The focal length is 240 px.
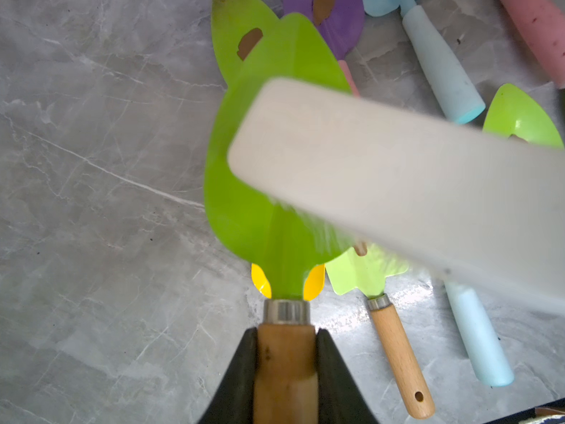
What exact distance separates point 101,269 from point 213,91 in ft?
0.689

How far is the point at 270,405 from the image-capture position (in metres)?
0.075

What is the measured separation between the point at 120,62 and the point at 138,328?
0.853 feet

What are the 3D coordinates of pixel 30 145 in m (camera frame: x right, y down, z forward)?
(-0.276, -0.068, 0.266)

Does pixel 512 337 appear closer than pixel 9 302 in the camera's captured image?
Yes

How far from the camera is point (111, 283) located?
0.257 meters

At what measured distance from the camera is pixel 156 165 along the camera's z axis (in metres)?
0.249

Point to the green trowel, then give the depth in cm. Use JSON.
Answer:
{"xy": [243, 218], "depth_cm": 9.8}

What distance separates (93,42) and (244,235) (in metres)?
0.301

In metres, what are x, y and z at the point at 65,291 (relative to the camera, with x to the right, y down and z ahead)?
(-0.233, 0.080, 0.264)

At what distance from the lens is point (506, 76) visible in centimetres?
21.0

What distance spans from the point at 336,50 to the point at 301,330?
23.0 centimetres

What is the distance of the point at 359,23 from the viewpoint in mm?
217

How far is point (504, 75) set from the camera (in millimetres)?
210

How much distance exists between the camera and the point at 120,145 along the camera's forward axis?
0.832 feet

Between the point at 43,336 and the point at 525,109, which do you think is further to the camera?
the point at 43,336

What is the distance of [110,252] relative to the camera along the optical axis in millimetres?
257

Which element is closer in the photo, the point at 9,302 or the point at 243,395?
the point at 243,395
